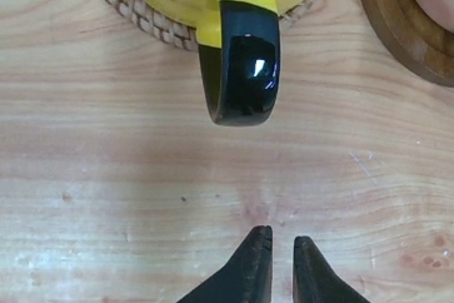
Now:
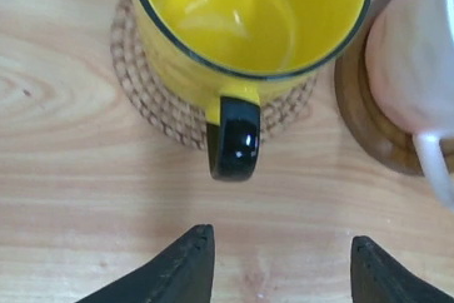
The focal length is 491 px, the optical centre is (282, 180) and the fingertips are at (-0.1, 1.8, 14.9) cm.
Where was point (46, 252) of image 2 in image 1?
out of view
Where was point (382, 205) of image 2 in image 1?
[410, 123]
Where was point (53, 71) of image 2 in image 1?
out of view
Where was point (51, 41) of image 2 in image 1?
out of view
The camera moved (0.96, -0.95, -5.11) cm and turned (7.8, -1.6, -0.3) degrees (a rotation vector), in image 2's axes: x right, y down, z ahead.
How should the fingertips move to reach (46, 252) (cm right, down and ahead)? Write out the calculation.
In image 1: out of view, so can't triangulate
Estimated depth ≈ 23.3 cm
Right of the camera = (x - centre x) · depth / focal length = (46 - 282) · 23.3 / 491 = -11.2 cm
Down from the camera = (y - centre y) · depth / focal length = (252 - 180) · 23.3 / 491 = 3.4 cm
Offset = (right, down, depth) - fingertips = (-11.2, 3.4, 23.3) - (-0.1, 1.8, 14.9) = (-11.1, 1.6, 8.4) cm
Would closing now pinch that exact spot? no
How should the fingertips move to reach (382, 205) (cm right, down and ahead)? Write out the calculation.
In image 1: (410, 123)
Lens distortion: small
With the camera's turn undone = (410, 123) rotated by (-7.8, 1.6, 0.3) degrees = (424, 191)
Parallax in x = 424 - 382 = 42 px
Pixels from centre = 424 - 282 = 142 px
Depth = (focal length · move right - pixels from centre · move ahead) / parallax = (491 · 0.96 - 142 · (-5.11)) / 42 = (471.36 - (-725.62)) / 42 = 1196.98 / 42 = 28.5 cm
Right of the camera = (x - centre x) · depth / focal length = (382 - 282) · 28.5 / 491 = 5.8 cm
Down from the camera = (y - centre y) · depth / focal length = (205 - 180) · 28.5 / 491 = 1.5 cm
Offset = (right, down, depth) - fingertips = (5.8, 1.5, 28.5) - (-0.1, 1.8, 14.9) = (5.9, -0.3, 13.6) cm
Would closing now pinch that exact spot? no
